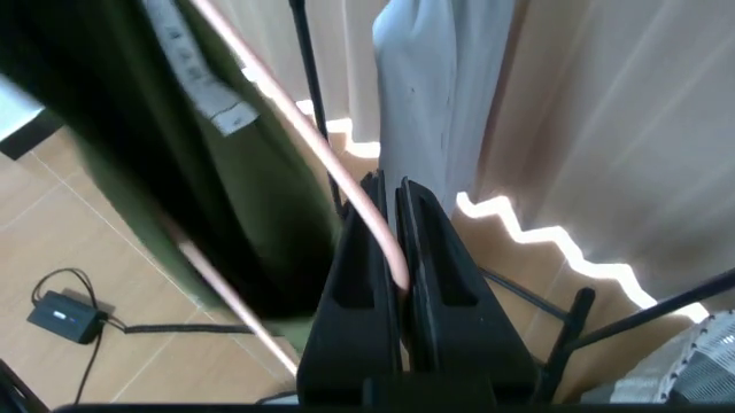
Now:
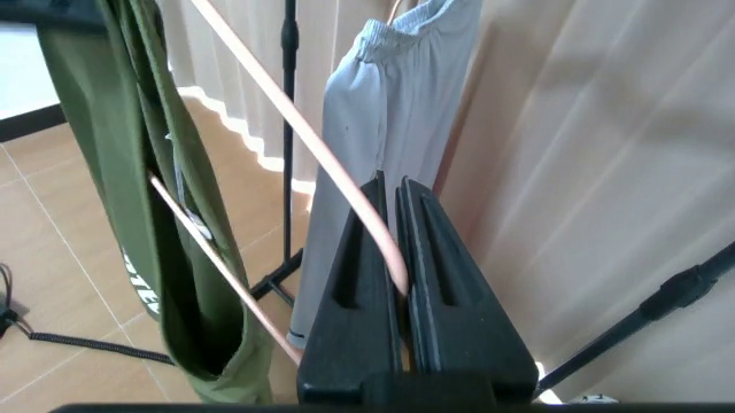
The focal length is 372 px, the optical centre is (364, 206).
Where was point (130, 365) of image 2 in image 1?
[219, 340]
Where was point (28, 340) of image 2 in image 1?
[124, 334]
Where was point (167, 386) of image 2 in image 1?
[257, 353]
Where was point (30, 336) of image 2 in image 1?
[125, 331]
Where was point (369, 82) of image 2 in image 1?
[433, 20]
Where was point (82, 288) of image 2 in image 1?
[152, 278]
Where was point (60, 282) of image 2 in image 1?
[131, 276]
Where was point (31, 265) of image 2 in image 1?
[101, 265]
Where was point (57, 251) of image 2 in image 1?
[119, 248]
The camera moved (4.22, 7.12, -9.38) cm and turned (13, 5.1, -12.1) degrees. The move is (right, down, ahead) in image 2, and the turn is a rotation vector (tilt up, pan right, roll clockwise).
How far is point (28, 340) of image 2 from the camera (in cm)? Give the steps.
In image 1: (124, 334)
Lens distortion: too large to triangulate
Depth by eye ≈ 107.8 cm
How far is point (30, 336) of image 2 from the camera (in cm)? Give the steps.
In image 1: (125, 331)
Lens distortion: too large to triangulate
Depth by eye ≈ 108.0 cm
